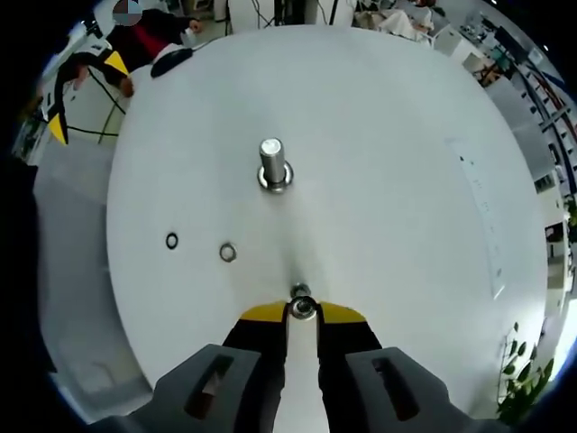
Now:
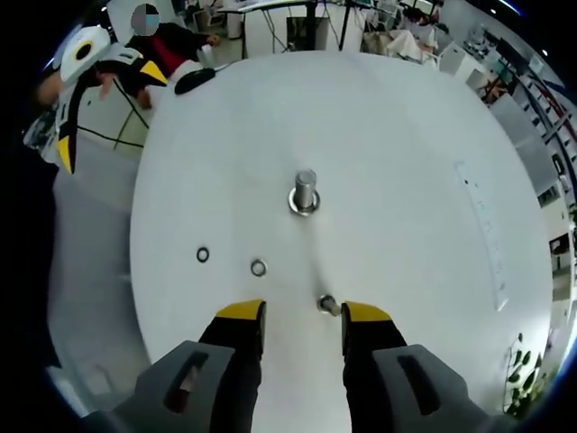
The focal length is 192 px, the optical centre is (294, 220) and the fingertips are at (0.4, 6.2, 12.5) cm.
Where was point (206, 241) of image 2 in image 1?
[176, 225]
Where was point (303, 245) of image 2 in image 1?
[276, 225]
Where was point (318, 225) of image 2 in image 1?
[293, 203]
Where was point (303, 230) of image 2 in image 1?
[276, 208]
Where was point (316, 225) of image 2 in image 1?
[291, 203]
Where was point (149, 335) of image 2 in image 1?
[130, 329]
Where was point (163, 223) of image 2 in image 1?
[136, 210]
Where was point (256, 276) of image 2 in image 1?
[225, 262]
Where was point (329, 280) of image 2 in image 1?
[305, 263]
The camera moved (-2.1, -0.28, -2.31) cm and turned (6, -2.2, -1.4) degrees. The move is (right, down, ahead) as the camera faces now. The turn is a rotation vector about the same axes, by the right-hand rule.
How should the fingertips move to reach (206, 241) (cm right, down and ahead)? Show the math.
Match in image 1: (176, 225)
Lens distortion: too large to triangulate
Estimated depth ≈ 21.4 cm
Right of the camera ≈ -10.6 cm
Down from the camera ≈ 2.5 cm
Offset = (right, down, depth) − fingertips = (-10.6, 2.5, 21.4) − (0.4, 6.2, 12.5) = (-11.0, -3.7, 8.9) cm
Is that point where the fingertips would close? no
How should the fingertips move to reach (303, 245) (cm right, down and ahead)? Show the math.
Match in image 1: (276, 225)
Lens distortion: small
With the camera's turn undone = (276, 225) rotated by (-6, 2.2, 1.4) degrees = (283, 245)
Disparity in x = 283 − 303 = -20 px
Pixels from centre = 283 − 294 = -11 px
Depth = (focal length × move right − pixels from centre × move ahead) ÷ disparity = (192 × (-2.1) − (-11) × (-2.31)) ÷ (-20) = (-403.2 − 25.41) ÷ (-20) = -428.61 ÷ (-20) = 21.4 cm
Right of the camera = (x − centre x) × depth ÷ focal length = (303 − 294) × 21.4 ÷ 192 = 1.0 cm
Down from the camera = (y − centre y) × depth ÷ focal length = (245 − 220) × 21.4 ÷ 192 = 2.8 cm
Offset = (right, down, depth) − fingertips = (1.0, 2.8, 21.4) − (0.4, 6.2, 12.5) = (0.6, -3.4, 8.9) cm
Is that point where the fingertips would close? no
